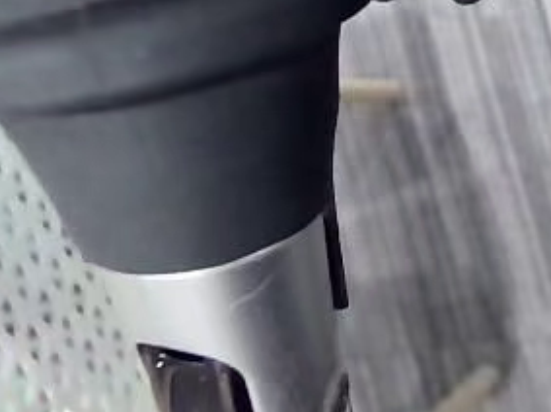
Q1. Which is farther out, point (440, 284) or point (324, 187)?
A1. point (440, 284)

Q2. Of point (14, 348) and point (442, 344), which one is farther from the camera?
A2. point (442, 344)

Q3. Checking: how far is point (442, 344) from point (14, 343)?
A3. about 530 mm

